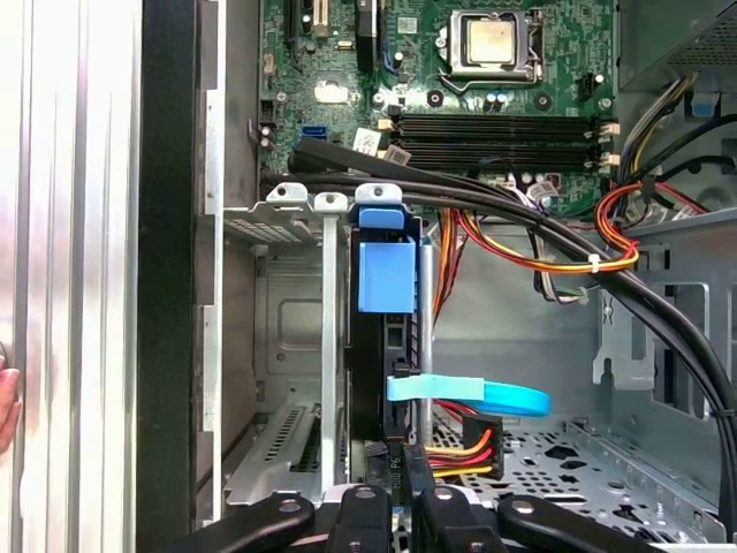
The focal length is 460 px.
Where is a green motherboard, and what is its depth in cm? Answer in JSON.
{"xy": [313, 83], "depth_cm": 31.3}
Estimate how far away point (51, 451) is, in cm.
32.7
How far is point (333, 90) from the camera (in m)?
0.31
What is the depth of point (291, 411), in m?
0.30
